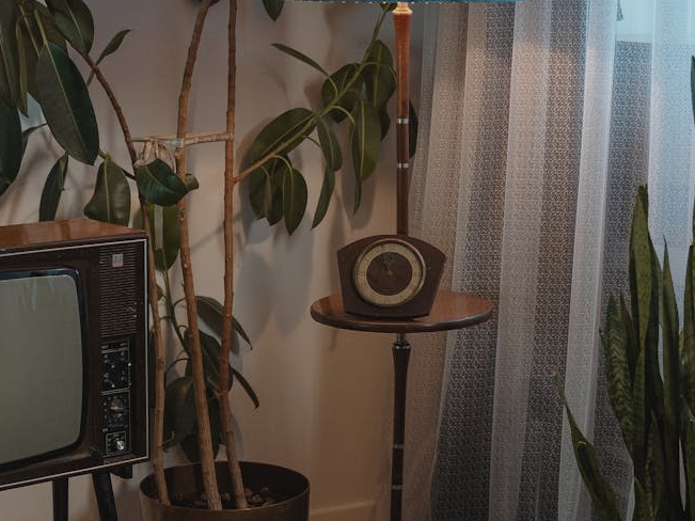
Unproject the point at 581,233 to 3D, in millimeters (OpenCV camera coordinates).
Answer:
(408, -47, 2569)

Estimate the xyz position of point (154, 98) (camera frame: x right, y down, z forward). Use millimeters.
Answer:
(-394, -329, 2963)

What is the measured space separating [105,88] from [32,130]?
260mm

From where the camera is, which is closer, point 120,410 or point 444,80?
point 120,410

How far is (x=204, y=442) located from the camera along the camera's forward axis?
9.03 feet

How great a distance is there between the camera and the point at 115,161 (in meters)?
2.95

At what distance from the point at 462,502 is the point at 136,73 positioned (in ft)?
3.56

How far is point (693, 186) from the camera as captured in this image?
2.46 meters

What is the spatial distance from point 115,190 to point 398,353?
24.1 inches

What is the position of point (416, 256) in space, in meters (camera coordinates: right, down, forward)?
(0.12, -0.01, 2.43)

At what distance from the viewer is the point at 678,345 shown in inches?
77.5

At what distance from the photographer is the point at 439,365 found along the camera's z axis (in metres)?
2.90

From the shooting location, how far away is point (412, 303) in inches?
95.2

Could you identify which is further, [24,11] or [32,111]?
[32,111]

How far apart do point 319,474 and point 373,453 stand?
143 mm

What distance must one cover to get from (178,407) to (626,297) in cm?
90

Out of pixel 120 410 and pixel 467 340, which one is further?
pixel 467 340

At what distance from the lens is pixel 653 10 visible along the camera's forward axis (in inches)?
97.1

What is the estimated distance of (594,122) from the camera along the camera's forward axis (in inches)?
101

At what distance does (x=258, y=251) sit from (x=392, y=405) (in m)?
0.47

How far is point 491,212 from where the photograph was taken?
9.21 feet
